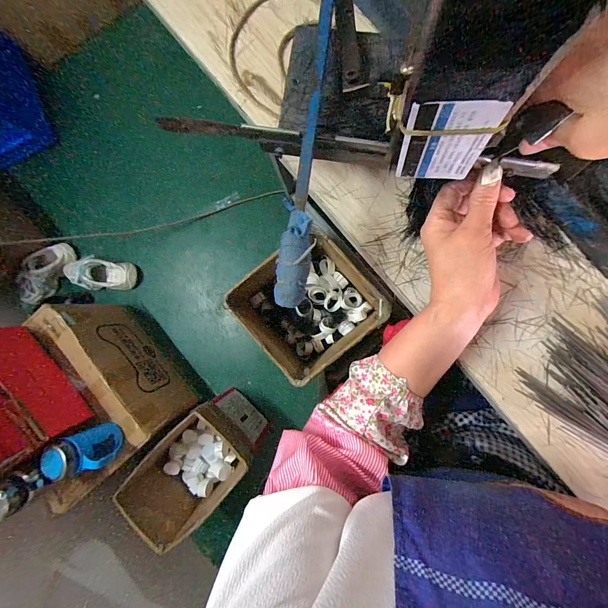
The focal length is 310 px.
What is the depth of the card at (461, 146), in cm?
21.8
